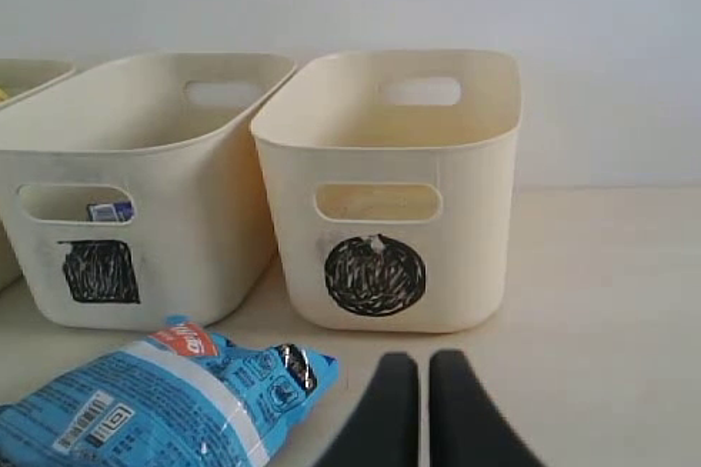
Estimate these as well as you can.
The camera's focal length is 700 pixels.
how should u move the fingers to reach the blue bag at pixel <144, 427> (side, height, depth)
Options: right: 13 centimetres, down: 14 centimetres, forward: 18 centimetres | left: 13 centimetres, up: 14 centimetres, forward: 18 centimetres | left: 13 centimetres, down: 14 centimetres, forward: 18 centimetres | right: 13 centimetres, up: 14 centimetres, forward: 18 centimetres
left: 13 centimetres, down: 14 centimetres, forward: 18 centimetres
